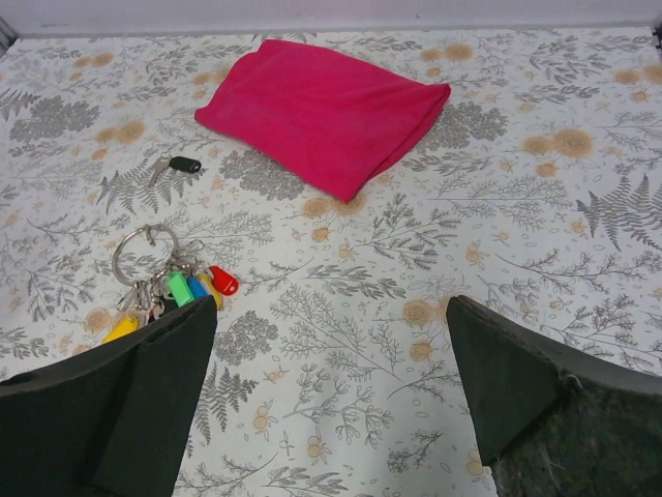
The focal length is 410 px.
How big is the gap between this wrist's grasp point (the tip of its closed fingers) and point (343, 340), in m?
0.268

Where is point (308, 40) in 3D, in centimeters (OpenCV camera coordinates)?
(-4.2, -34.6, 65.6)

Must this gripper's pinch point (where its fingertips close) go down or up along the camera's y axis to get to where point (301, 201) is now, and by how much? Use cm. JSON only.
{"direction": "up", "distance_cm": 8.2}

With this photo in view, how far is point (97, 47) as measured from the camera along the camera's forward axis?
0.735m

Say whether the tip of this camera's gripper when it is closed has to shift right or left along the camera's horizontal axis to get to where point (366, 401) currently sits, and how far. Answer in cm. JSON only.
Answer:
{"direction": "right", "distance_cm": 3.0}

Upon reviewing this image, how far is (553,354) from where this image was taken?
3.54 inches

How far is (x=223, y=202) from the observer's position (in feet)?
1.688

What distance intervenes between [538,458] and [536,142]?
49.1 centimetres

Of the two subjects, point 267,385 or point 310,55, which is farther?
point 310,55

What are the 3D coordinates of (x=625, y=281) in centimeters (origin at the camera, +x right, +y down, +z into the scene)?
(28.8, 2.8, 39.7)

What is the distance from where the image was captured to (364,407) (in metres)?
0.374

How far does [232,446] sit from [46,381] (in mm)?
343

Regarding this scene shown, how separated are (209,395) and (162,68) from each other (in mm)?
551

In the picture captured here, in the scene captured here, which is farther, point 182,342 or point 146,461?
point 182,342

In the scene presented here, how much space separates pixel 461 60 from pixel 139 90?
50.8cm

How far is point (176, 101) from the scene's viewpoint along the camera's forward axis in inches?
24.62

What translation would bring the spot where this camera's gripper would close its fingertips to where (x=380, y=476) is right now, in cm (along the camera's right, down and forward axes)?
(4.0, 17.3, 19.6)

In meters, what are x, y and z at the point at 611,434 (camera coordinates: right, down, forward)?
(0.043, 0.028, 0.062)

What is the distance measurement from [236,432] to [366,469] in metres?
0.126

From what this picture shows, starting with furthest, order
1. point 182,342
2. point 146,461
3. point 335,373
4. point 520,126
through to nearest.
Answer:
point 520,126
point 335,373
point 182,342
point 146,461

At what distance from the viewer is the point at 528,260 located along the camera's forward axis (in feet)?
1.383

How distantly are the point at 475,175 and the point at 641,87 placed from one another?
25.7 centimetres

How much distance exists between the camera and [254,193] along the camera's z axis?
0.515 metres

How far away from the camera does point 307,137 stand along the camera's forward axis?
1.720ft

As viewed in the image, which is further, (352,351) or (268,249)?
(268,249)

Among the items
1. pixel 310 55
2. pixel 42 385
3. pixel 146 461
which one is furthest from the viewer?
pixel 310 55

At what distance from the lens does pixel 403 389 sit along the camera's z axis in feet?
1.236
